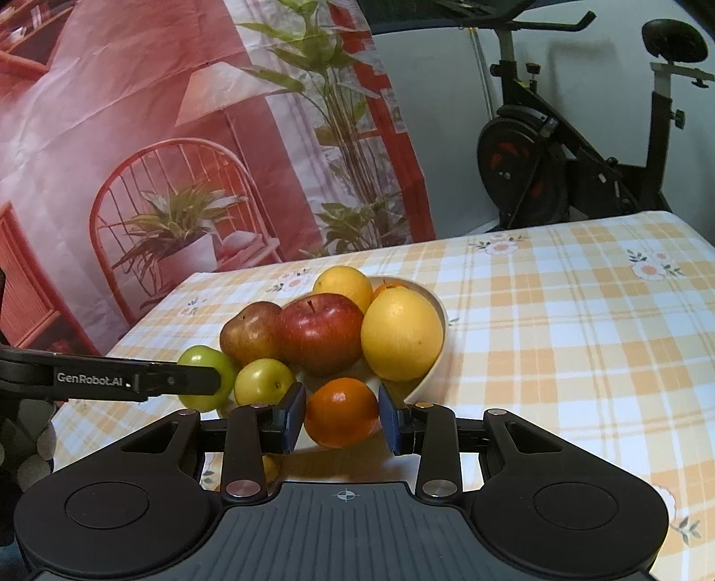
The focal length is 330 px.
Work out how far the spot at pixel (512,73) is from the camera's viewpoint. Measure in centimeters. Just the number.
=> 82.1
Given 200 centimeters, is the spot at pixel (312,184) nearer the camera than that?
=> yes
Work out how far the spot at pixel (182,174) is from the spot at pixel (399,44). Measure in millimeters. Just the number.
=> 1064
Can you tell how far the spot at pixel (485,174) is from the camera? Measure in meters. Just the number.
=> 1.249
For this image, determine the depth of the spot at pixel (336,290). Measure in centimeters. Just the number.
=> 27.5
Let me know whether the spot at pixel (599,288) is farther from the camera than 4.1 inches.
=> yes
